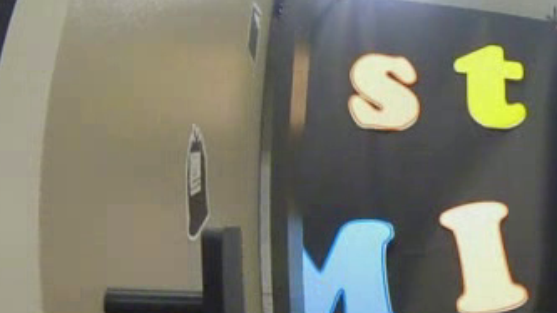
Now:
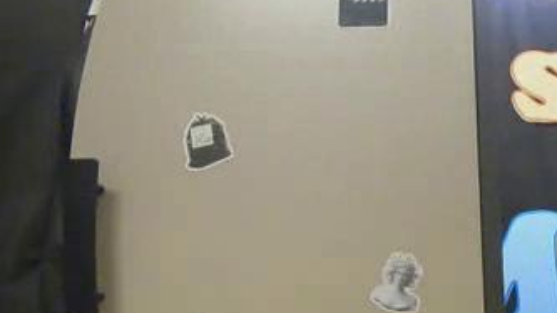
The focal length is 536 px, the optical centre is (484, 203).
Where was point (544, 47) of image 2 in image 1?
[388, 51]
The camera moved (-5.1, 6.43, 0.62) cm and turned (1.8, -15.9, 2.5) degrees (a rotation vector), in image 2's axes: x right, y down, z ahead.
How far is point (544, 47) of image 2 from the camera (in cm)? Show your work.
Same point in image 1: (388, 51)
Lens distortion: too large to triangulate
Estimated depth: about 132.7 cm
